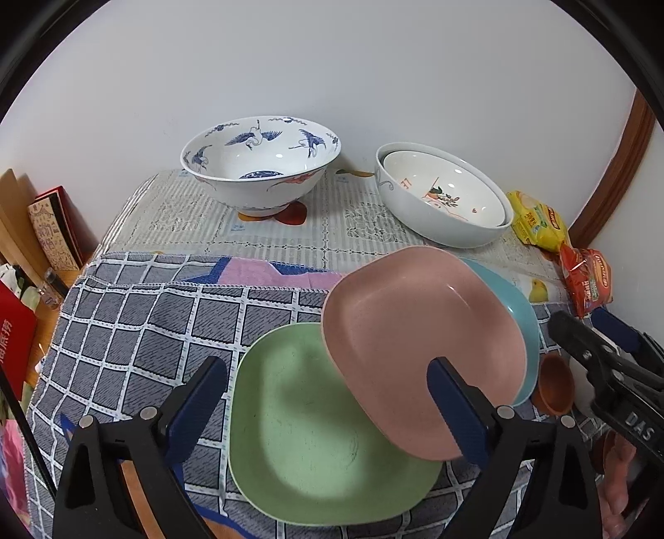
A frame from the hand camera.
Which one is closer up, the checked cloth at (145, 324) or the spot at (482, 150)?
The checked cloth at (145, 324).
What distance is the pink plate at (419, 348) from the camera at? Answer in centimeters.
16.9 cm.
Find the blue-patterned bowl and give the pixel.
(262, 166)
What distance is the spot at (486, 248) from the camera at? Answer in centimeters.
31.3 cm.
